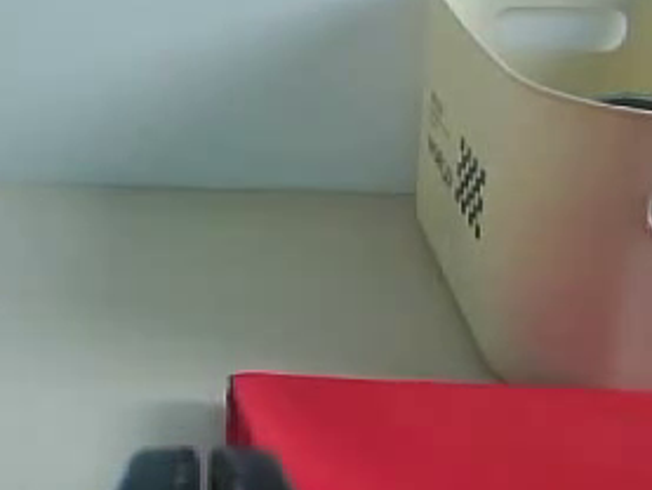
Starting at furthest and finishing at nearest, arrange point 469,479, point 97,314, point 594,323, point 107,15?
point 107,15 → point 97,314 → point 594,323 → point 469,479

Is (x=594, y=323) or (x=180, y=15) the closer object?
(x=594, y=323)

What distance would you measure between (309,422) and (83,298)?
182 mm

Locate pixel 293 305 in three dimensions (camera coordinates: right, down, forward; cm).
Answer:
(-1.7, 3.0, 58.4)

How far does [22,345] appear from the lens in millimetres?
530

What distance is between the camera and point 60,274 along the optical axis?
59.2 cm

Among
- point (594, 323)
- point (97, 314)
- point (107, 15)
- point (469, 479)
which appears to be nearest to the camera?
point (469, 479)

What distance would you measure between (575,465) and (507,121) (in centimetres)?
14.7

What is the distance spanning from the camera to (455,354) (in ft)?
1.816

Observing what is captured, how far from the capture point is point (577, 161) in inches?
18.04

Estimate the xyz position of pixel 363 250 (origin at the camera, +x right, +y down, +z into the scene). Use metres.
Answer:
(0.020, 0.003, 0.644)

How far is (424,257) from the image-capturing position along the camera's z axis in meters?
0.641

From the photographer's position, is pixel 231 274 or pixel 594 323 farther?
pixel 231 274

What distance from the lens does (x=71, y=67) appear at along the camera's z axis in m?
0.658

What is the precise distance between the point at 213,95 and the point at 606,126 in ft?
0.953

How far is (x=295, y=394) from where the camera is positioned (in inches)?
17.68

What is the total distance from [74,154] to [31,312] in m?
0.157

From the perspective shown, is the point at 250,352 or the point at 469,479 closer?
the point at 469,479

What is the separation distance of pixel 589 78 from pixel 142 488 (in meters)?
0.631

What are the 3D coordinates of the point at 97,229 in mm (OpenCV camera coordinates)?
(-128, -9, 642)

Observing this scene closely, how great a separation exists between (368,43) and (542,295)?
23.2 cm

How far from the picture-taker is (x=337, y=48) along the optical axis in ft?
2.196

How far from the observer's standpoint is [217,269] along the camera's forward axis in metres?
0.611
